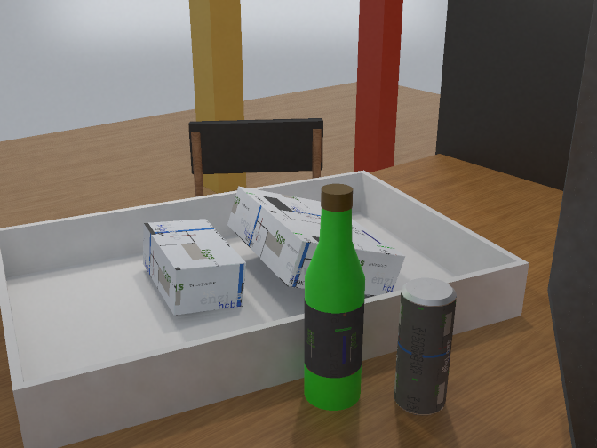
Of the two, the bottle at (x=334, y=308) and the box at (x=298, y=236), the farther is the box.
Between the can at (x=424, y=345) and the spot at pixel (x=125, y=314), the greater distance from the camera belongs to the spot at pixel (x=125, y=314).
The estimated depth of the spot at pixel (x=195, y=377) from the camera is sixty-nine centimetres.
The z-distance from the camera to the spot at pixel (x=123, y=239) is one hundred two centimetres.
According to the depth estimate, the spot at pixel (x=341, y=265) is sixty-five centimetres from the camera.
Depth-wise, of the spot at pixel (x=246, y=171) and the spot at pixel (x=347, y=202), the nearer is the spot at pixel (x=347, y=202).
